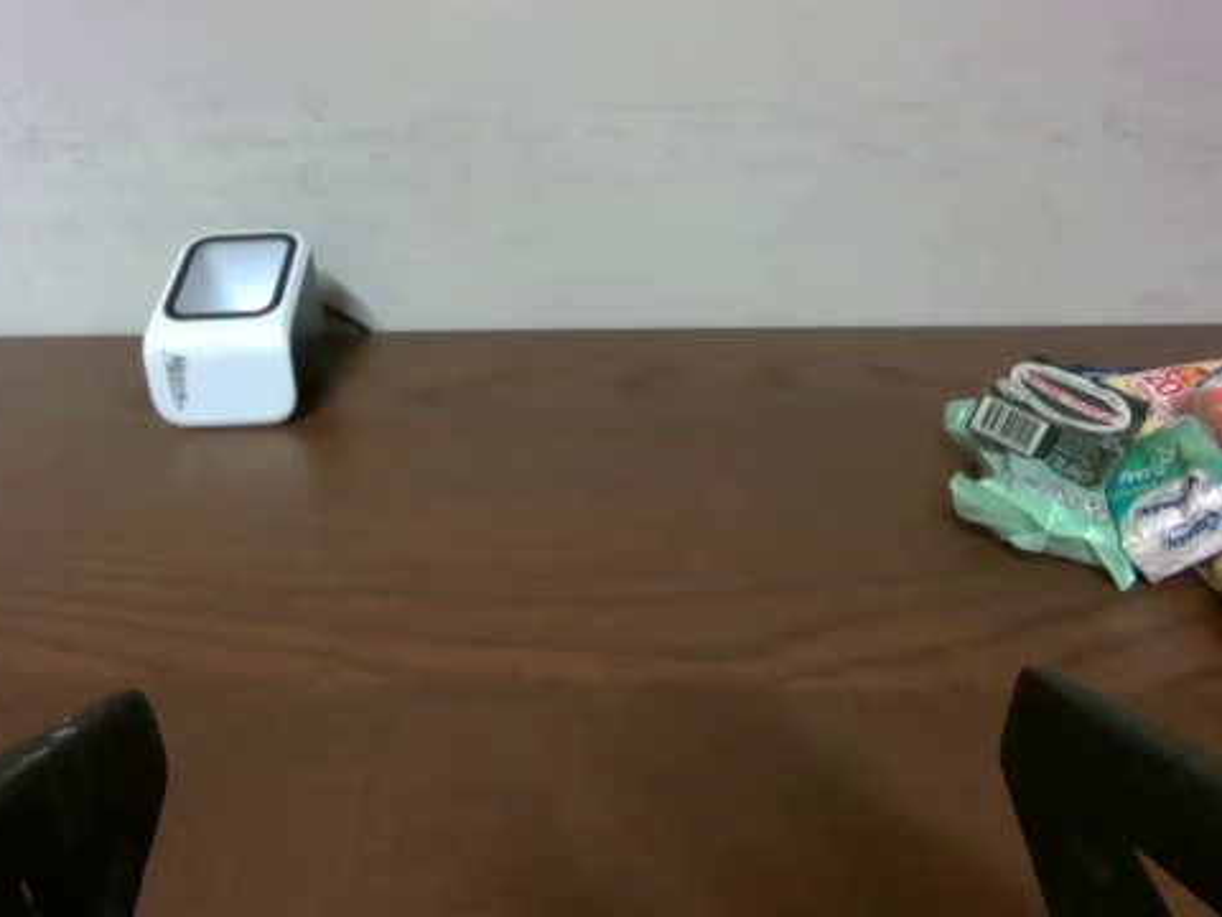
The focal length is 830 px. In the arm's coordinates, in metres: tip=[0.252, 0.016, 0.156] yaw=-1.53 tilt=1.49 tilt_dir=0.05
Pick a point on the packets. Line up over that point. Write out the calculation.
Packets: pixel (1177, 480)
Where the gripper would land: below the picture
Offset right in the picture ≈ 0.263 m
Offset up in the picture ≈ 0.247 m
Picture right, in the arm's axes = (cos(yaw), sin(yaw)) = (cos(-1.53), sin(-1.53)) = (0.041, -0.999)
Picture up, in the arm's axes = (-sin(yaw), cos(yaw)) = (0.999, 0.041)
Move = offset right × picture right + offset up × picture up = 0.263 × (0.041, -0.999) + 0.247 × (0.999, 0.041) = (0.258, -0.253) m
New position = tip + move = (0.252, 0.016) + (0.258, -0.253) = (0.510, -0.237) m
Length of the move = √(0.258² + (-0.253)²) = 0.361 m
Lined up before the move (within 0.02 m)? 0.361 ≥ 0.02, so no
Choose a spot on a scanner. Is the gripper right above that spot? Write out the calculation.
Scanner: pixel (230, 324)
Where the gripper would land: below the picture
Offset right in the picture ≈ -0.202 m
Offset up in the picture ≈ 0.388 m
Picture right, in the arm's axes = (cos(yaw), sin(yaw)) = (cos(-1.53), sin(-1.53)) = (0.041, -0.999)
Picture up, in the arm's axes = (-sin(yaw), cos(yaw)) = (0.999, 0.041)
Move = offset right × picture right + offset up × picture up = -0.202 × (0.041, -0.999) + 0.388 × (0.999, 0.041) = (0.379, 0.218) m
New position = tip + move = (0.252, 0.016) + (0.379, 0.218) = (0.631, 0.234) m
Length of the move = √(0.379² + 0.218²) = 0.437 m
Lined up (within 0.02 m)? 0.437 ≥ 0.02, so no
